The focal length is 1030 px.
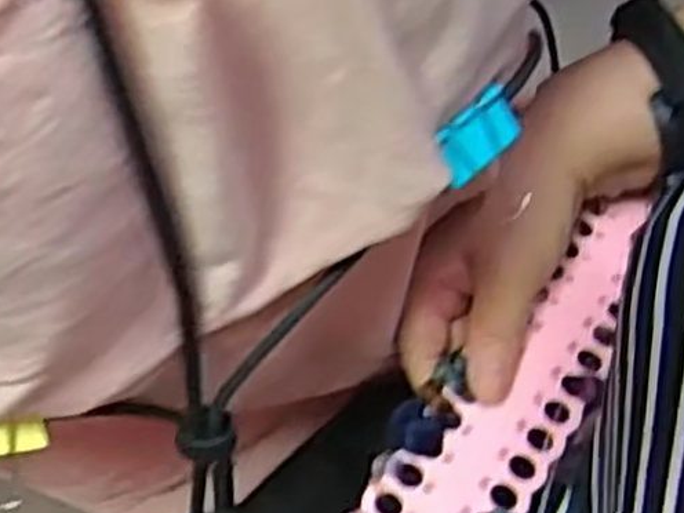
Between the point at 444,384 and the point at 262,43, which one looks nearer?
the point at 262,43

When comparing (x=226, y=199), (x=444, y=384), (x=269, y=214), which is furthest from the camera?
(x=444, y=384)

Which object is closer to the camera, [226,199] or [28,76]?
[28,76]

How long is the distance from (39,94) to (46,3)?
0.064ft

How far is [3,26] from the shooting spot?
8.45 inches

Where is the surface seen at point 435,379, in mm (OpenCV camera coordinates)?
(41, 54, 445)

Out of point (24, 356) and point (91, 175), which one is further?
point (24, 356)

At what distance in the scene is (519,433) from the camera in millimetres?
437

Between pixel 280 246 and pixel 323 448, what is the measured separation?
0.292 metres

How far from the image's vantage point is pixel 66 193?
243 mm

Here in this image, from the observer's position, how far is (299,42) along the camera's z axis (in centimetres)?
26.5

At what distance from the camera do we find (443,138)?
0.321 metres

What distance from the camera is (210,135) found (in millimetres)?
255

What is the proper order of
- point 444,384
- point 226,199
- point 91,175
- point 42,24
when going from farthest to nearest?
point 444,384
point 226,199
point 91,175
point 42,24

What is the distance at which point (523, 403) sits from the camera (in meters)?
0.445

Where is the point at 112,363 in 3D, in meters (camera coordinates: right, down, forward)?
(-0.069, 0.032, 0.311)

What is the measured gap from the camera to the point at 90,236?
259 millimetres

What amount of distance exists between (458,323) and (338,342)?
61 millimetres

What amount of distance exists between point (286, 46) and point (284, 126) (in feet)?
0.093

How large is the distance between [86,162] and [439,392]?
0.773 feet

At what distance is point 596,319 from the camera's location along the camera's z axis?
0.471 m

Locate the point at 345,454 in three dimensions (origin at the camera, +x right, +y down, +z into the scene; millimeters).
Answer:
(2, 115, 592)

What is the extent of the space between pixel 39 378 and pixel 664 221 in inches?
8.04
